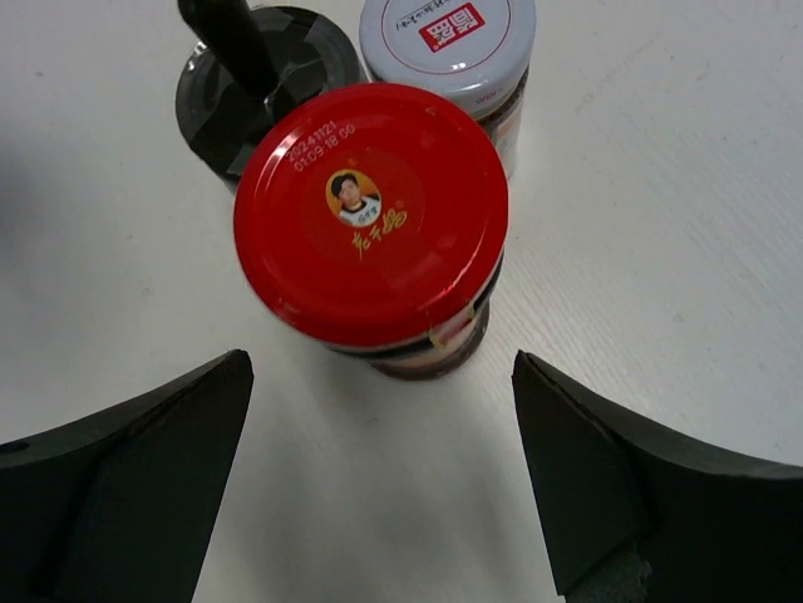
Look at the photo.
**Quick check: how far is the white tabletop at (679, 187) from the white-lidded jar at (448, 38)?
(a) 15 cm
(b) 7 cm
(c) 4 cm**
a

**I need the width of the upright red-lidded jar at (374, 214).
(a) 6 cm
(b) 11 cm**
a

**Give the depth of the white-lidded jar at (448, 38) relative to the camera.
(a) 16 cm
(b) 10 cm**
a

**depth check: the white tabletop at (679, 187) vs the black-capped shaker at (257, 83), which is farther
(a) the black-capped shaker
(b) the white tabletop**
b

